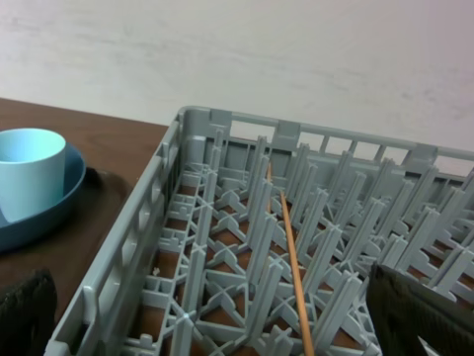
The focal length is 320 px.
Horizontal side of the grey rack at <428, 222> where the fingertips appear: left
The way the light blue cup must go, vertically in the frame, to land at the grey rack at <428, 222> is down.
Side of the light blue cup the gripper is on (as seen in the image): right
